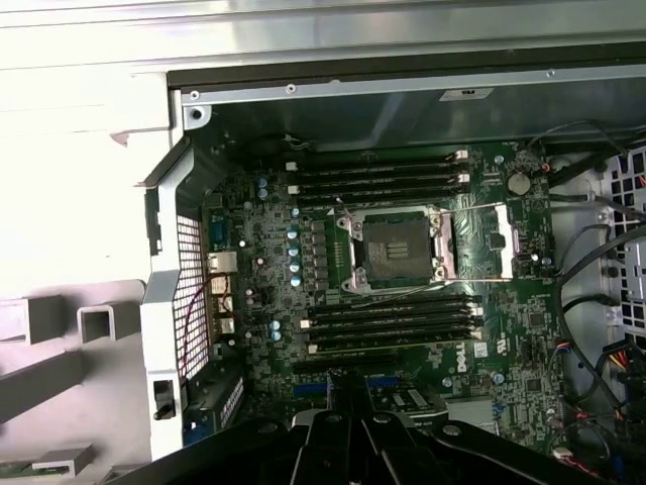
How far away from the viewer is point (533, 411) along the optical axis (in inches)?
13.99

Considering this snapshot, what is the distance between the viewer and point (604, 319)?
0.366 metres

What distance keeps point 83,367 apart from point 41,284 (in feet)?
0.284

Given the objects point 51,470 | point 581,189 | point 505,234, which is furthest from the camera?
point 581,189

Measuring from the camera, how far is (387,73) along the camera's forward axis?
0.208m

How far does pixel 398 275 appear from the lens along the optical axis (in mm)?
352

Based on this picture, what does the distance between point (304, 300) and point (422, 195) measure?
140mm

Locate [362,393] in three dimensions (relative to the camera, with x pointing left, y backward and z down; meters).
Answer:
(-0.014, -0.138, 0.050)

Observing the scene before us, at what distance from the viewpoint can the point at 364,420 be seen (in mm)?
116

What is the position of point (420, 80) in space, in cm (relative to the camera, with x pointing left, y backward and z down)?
(-5.2, -20.9, -8.9)

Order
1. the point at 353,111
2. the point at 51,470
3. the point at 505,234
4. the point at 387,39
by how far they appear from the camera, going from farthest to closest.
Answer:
the point at 51,470 > the point at 505,234 > the point at 353,111 > the point at 387,39

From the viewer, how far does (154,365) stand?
7.93 inches

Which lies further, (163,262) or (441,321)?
(441,321)

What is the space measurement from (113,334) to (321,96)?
256 mm

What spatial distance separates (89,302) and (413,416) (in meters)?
0.299

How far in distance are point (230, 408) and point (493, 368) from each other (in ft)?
0.753

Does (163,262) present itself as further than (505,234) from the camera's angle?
No

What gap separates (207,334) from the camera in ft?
1.033

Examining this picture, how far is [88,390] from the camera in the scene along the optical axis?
0.362 metres

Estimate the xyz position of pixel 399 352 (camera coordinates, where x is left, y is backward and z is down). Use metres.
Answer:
(-0.069, -0.353, 0.090)

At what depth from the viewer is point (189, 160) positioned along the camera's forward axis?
0.719 ft

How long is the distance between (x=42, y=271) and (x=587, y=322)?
509 mm

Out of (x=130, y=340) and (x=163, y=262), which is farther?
(x=130, y=340)
